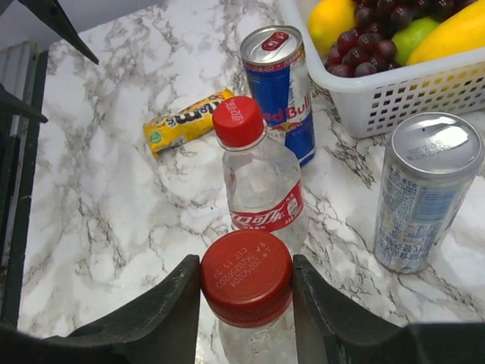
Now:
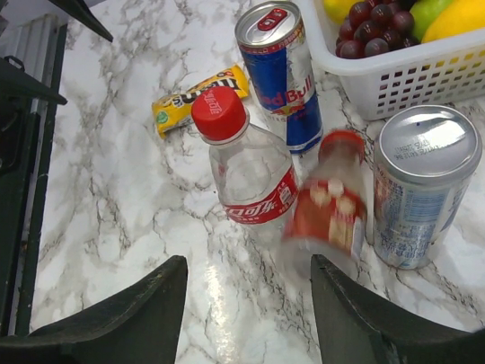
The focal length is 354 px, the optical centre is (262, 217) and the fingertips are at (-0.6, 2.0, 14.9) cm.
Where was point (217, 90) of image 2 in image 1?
[238, 100]
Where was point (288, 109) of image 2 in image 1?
[288, 125]
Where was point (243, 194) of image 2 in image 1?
[254, 202]
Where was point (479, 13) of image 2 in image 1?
[456, 41]
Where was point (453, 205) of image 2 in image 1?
[458, 203]
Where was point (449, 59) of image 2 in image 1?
[434, 80]
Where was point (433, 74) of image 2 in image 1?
[419, 93]
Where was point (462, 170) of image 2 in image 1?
[469, 167]
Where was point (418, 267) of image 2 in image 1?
[418, 271]
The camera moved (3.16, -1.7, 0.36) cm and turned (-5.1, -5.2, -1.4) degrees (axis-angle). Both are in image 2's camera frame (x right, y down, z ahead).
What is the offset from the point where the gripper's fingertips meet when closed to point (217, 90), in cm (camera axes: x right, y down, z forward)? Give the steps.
Match in image 1: (238, 100)
Lens distortion: small
Without the rotation = (238, 100) rotated by (5.1, 5.2, 1.4) degrees = (273, 64)
Shift in x = 273 - 217 = 56 px
Pixels from centre = 273 - 262 = 11 px
Depth = (focal length * move right - pixels from centre * move ahead) / shift = (354 * 3.16 - 11 * 0.36) / 56 = (1118.64 - 3.96) / 56 = 1114.68 / 56 = 19.9 cm
Right of the camera = (x - centre x) * depth / focal length = (217 - 262) * 19.9 / 354 = -2.5 cm
Down from the camera = (y - centre y) * depth / focal length = (90 - 217) * 19.9 / 354 = -7.1 cm
Offset = (right, down, depth) - fingertips = (-2.5, -7.1, 19.9) - (-0.6, 2.0, 14.9) = (-1.9, -9.1, 5.0) cm
If I closed now, would that point be between the fingertips? no
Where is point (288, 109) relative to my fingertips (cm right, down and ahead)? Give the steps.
Match in image 1: (288, 125)
Lens distortion: small
Without the rotation = (288, 125) rotated by (5.1, 5.2, 1.4) degrees = (325, 90)
Shift in x = 325 - 288 = 37 px
Pixels from centre = 325 - 262 = 63 px
Depth = (focal length * move right - pixels from centre * move ahead) / shift = (354 * 3.16 - 63 * 0.36) / 37 = (1118.64 - 22.68) / 37 = 1095.96 / 37 = 29.6 cm
Right of the camera = (x - centre x) * depth / focal length = (288 - 262) * 29.6 / 354 = 2.2 cm
Down from the camera = (y - centre y) * depth / focal length = (109 - 217) * 29.6 / 354 = -9.0 cm
Offset = (right, down, depth) - fingertips = (2.2, -9.0, 29.6) - (-0.6, 2.0, 14.9) = (2.8, -11.0, 14.7) cm
If I closed now, would that point be between the fingertips? no
